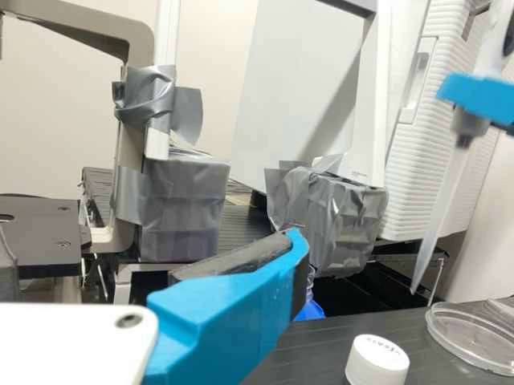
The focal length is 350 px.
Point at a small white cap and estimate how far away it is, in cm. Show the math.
Position in the image: (377, 359)
Edges: (347, 359), (409, 359)
Size in pixels = 409 - 347 = 62 px
True size ≈ 4.2 cm
Distance = focal length · true size / size in pixels = 350 · 4.2 / 62 = 23.7 cm
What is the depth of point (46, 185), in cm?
101.7
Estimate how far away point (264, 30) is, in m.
0.67
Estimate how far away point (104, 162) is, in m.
1.06
